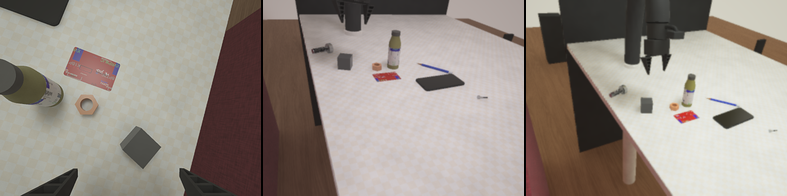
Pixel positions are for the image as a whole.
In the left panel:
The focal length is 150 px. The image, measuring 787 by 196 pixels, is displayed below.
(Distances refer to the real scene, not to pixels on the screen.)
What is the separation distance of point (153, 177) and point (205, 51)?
10.33 inches

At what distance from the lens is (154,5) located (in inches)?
12.03

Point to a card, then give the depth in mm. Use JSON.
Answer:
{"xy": [91, 69], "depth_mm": 273}

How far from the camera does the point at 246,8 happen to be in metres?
1.464

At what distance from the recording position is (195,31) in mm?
314

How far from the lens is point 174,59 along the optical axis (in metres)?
0.301

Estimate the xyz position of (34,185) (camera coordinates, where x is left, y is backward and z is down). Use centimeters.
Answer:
(15.1, -24.2, 13.7)

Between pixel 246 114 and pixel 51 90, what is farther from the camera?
pixel 246 114

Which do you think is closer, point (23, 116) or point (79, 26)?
point (23, 116)

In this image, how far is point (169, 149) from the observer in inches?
11.09

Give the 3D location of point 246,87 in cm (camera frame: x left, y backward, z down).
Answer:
(-43.5, -58.1, -4.1)

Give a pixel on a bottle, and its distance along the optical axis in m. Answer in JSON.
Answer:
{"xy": [28, 86], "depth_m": 0.155}

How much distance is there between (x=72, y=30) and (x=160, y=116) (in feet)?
0.725

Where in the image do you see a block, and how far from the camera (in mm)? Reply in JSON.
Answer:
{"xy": [140, 146], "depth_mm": 231}

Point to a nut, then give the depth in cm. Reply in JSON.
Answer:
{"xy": [80, 102], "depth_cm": 25.0}

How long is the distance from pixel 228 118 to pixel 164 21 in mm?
501

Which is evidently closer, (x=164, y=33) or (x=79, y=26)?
(x=79, y=26)

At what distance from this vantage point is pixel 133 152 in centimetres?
22.9

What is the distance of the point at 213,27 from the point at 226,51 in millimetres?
549

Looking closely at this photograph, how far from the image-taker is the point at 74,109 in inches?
10.32

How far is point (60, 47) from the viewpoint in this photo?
26.9 centimetres
